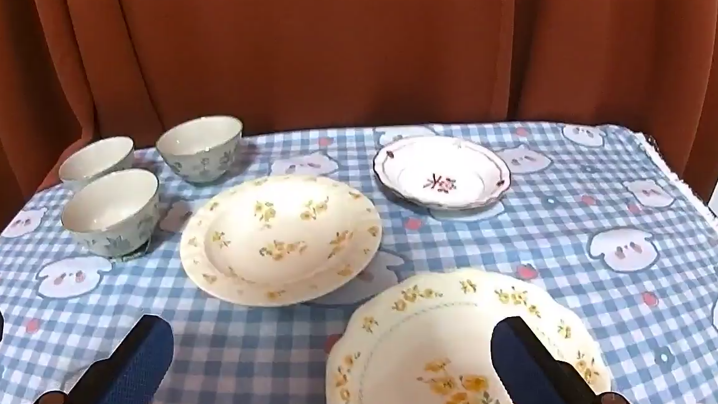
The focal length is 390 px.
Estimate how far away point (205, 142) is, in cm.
55.3
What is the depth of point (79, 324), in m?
0.328
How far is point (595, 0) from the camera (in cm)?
47.6
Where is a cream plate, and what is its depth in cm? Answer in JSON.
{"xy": [435, 172], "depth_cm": 50.9}
